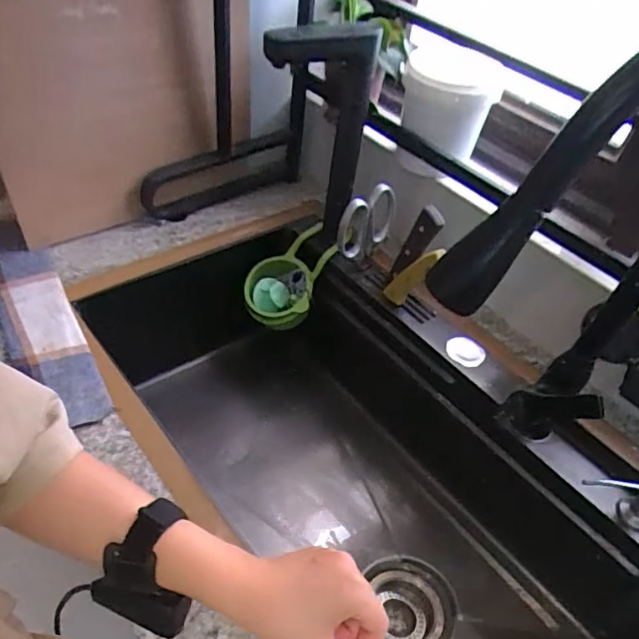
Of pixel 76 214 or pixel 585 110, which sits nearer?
pixel 585 110

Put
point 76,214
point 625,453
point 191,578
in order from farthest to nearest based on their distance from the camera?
point 76,214 > point 625,453 > point 191,578

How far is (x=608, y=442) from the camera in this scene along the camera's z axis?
24.28 inches

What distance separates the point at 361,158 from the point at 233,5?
0.253 m

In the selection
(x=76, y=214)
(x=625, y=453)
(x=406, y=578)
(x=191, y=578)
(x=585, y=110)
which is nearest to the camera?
(x=191, y=578)

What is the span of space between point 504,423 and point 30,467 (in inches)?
21.15

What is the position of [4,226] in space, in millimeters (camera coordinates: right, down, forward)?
(-451, -126, 765)

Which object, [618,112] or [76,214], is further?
[76,214]

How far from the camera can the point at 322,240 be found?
804 millimetres

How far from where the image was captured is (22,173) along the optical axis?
2.365 feet

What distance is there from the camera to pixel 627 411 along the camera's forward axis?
2.116 ft

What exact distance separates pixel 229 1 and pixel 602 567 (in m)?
0.862

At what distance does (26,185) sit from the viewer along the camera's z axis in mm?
729

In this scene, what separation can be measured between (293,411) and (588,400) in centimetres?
46.2

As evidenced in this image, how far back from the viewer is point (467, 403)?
691mm

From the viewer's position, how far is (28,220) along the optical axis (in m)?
0.744

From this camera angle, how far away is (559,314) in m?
0.733

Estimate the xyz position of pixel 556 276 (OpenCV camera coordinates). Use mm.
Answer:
(289, -44, 692)

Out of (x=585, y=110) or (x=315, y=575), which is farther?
(x=585, y=110)

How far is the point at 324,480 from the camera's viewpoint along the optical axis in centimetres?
80.4

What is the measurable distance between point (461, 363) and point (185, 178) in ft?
1.549

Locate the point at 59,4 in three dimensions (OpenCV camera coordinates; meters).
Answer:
(-0.297, -0.345, 0.660)

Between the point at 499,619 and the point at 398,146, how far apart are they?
0.633 m
